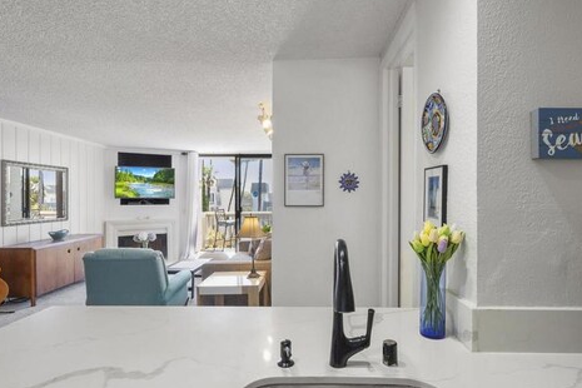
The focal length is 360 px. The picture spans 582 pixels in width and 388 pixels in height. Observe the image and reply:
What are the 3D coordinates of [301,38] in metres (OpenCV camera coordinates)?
(0.06, -0.93, 2.16)

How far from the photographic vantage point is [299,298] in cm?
247

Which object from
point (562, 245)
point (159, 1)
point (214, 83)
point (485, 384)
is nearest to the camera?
point (485, 384)

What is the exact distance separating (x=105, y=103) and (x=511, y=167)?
3.73 m

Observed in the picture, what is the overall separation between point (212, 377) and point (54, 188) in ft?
18.9

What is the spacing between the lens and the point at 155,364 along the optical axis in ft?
2.99

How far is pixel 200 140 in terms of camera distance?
236 inches

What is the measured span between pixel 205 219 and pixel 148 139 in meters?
2.49

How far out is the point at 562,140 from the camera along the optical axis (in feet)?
3.15

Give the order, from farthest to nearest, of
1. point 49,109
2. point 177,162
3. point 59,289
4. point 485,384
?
point 177,162
point 59,289
point 49,109
point 485,384

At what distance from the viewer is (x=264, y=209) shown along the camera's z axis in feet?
25.1

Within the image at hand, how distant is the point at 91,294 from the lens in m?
3.05

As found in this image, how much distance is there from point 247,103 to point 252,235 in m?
1.33

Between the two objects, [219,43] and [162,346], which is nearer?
[162,346]

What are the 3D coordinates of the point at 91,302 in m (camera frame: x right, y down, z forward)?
(-1.67, 0.91, 3.07)

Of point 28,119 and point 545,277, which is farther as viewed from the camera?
point 28,119

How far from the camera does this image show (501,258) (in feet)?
3.26

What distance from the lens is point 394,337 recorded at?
41.7 inches

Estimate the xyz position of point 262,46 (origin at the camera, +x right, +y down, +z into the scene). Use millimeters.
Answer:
(-178, -926, 2279)

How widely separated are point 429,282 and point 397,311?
1.02 ft

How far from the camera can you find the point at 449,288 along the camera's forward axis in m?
1.15

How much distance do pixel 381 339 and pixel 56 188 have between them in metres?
5.91

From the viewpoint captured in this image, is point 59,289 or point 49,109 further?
point 59,289
